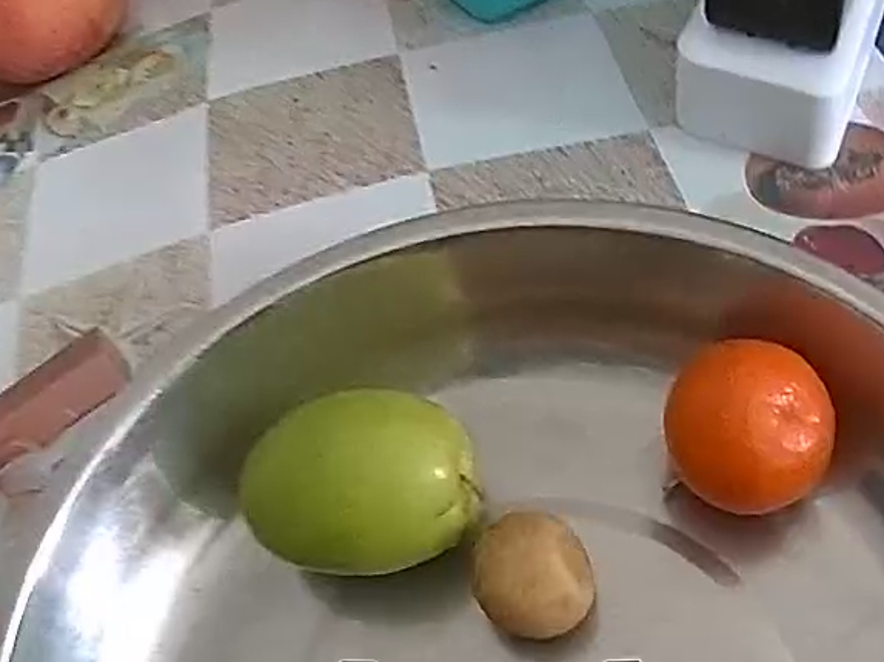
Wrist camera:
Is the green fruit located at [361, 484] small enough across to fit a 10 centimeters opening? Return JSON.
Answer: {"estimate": true}
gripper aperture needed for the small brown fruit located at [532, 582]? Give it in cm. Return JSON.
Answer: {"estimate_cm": 2.4}
